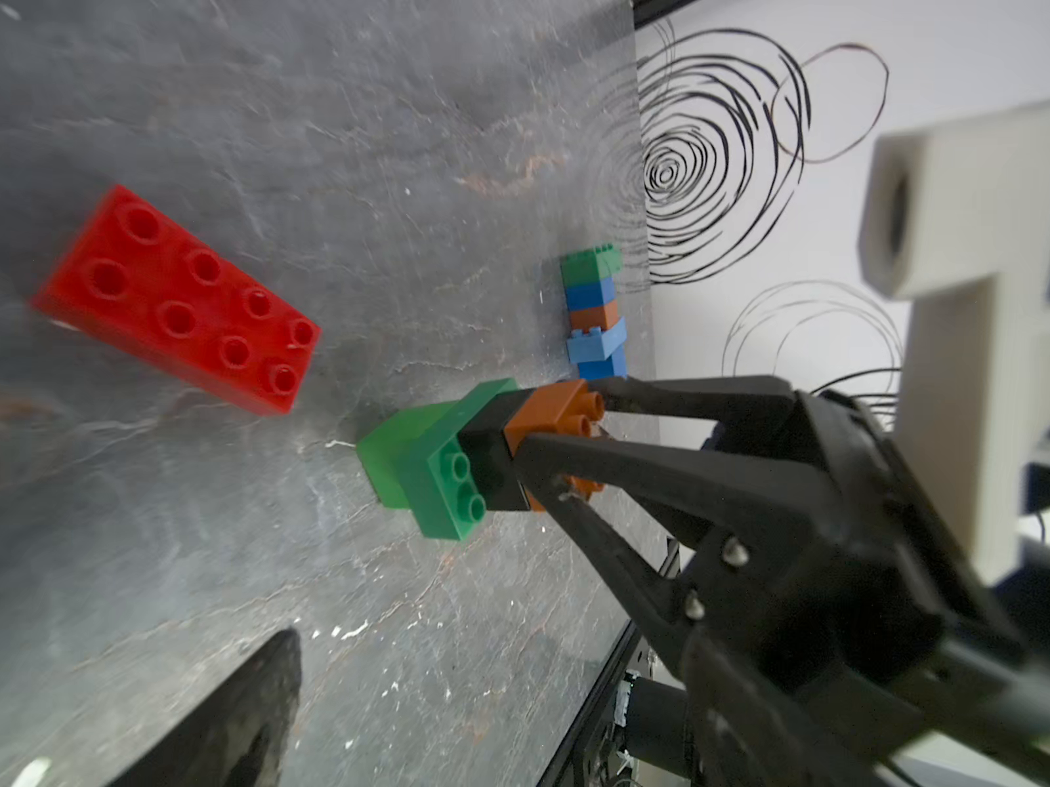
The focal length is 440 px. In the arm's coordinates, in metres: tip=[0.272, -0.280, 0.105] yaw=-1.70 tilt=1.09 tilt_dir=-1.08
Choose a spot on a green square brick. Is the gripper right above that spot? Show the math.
Green square brick: at (434, 465)
Going straight down, the gripper lands at: (242, 570)
Error right in the image ≈ 0.030 m
Error up in the image ≈ 0.033 m
Image right, in the arm's axes = (cos(yaw), sin(yaw)) = (cos(-1.70), sin(-1.70)) = (-0.129, -0.992)
Image up, in the arm's axes = (-sin(yaw), cos(yaw)) = (0.992, -0.129)
Move = error right × image right + error up × image up = 0.030 × (-0.129, -0.992) + 0.033 × (0.992, -0.129) = (0.029, -0.034) m
New position = tip + move = (0.272, -0.280) + (0.029, -0.034) = (0.301, -0.314) m
Distance to move = √(0.029² + (-0.034)²) = 0.045 m
Lined up (within 0.02 m)? 0.045 ≥ 0.02, so no
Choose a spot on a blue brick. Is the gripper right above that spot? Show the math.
Blue brick: at (592, 345)
Going straight down, the gripper lands at: (242, 570)
Error right in the image ≈ 0.266 m
Error up in the image ≈ 0.109 m
Image right, in the arm's axes = (cos(yaw), sin(yaw)) = (cos(-1.70), sin(-1.70)) = (-0.129, -0.992)
Image up, in the arm's axes = (-sin(yaw), cos(yaw)) = (0.992, -0.129)
Move = error right × image right + error up × image up = 0.266 × (-0.129, -0.992) + 0.109 × (0.992, -0.129) = (0.074, -0.278) m
New position = tip + move = (0.272, -0.280) + (0.074, -0.278) = (0.346, -0.558) m
Distance to move = √(0.074² + (-0.278)²) = 0.288 m
Lined up (within 0.02 m)? 0.288 ≥ 0.02, so no
